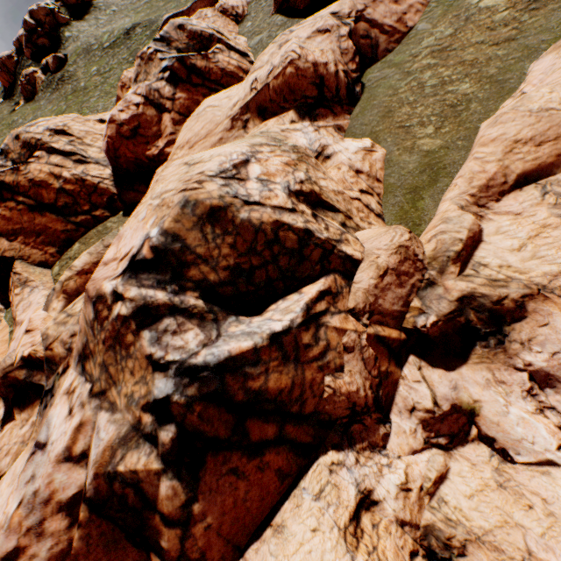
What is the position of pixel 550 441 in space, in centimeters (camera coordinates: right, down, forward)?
(621, 371, 646)

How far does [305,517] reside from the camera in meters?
6.53

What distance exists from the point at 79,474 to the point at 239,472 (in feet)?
13.6

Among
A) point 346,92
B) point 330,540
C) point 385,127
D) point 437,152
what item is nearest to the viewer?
point 330,540

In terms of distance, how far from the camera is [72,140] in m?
25.1

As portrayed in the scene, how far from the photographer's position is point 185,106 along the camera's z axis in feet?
72.1

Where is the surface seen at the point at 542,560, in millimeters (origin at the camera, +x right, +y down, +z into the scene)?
(5138, 5499, 5508)

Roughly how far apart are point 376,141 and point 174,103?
16.5 metres

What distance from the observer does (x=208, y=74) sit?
2269 centimetres

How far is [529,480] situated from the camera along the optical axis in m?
6.34

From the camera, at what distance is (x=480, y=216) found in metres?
9.17

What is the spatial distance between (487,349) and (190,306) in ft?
27.0

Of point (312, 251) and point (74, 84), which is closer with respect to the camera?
point (312, 251)

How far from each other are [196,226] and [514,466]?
394 inches

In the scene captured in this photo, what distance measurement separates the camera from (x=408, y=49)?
1719 cm

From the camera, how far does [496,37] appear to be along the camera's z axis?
14445 mm

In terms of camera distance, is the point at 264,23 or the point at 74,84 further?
the point at 74,84

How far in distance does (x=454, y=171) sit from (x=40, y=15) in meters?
79.6

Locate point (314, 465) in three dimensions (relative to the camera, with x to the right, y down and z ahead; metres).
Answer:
(0.87, 4.78, 7.26)

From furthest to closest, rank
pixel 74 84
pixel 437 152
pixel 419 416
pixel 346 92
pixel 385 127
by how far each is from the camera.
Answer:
pixel 74 84 → pixel 346 92 → pixel 385 127 → pixel 437 152 → pixel 419 416

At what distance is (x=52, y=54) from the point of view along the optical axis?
53875mm

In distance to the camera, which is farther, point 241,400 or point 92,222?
point 92,222

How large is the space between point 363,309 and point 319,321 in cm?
155
